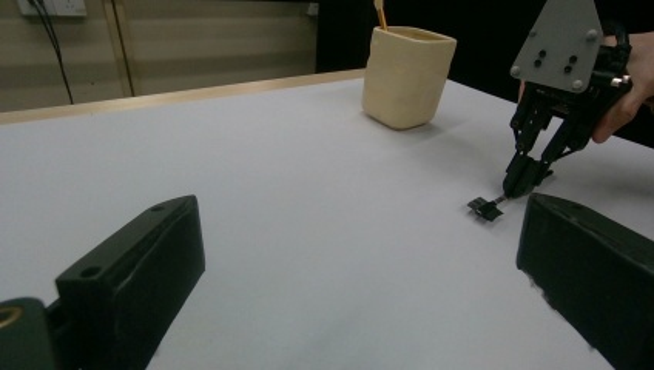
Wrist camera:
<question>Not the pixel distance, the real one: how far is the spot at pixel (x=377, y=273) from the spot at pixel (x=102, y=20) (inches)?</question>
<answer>56 in.</answer>
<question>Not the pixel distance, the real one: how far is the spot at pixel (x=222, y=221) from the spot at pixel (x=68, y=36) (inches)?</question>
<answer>52 in.</answer>
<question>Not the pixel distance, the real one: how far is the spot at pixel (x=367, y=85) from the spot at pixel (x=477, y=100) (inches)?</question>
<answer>10 in.</answer>
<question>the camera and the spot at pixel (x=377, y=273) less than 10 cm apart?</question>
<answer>No.</answer>
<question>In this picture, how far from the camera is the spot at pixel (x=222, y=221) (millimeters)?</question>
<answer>250 mm.</answer>
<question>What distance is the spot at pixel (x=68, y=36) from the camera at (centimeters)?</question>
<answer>114 cm.</answer>
